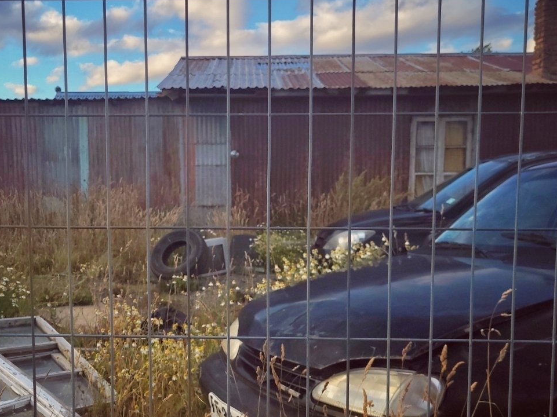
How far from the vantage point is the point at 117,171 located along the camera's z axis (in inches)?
192

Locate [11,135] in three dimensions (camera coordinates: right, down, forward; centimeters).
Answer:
(-197, -54, 439)

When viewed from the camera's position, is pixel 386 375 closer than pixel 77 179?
Yes

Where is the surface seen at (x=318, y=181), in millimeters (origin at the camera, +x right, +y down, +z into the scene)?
(290, -196, 4524)

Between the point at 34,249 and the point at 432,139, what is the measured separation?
119 inches

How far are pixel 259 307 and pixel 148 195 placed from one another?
1.01 meters

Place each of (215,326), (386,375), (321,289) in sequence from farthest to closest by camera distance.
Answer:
(215,326)
(321,289)
(386,375)

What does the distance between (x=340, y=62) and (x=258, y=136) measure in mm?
1998

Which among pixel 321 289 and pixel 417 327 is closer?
pixel 417 327

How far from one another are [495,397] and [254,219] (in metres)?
2.98

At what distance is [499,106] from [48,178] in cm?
333

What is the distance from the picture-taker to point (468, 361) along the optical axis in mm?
2316

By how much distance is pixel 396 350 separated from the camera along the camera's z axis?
2.38 m

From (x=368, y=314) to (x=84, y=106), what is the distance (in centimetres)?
552

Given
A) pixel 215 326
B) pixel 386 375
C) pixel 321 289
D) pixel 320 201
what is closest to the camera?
pixel 386 375

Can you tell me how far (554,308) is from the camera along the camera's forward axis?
6.90 ft

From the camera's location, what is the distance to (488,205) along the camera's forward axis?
124 inches

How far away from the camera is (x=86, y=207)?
4.86 m

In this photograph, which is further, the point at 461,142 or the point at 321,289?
the point at 461,142

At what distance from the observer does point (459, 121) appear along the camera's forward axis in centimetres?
387

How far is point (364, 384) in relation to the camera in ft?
7.79

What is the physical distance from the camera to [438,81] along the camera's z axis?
2063 millimetres

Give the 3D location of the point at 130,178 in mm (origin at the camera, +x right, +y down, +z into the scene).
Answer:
(-1122, -231, 4551)
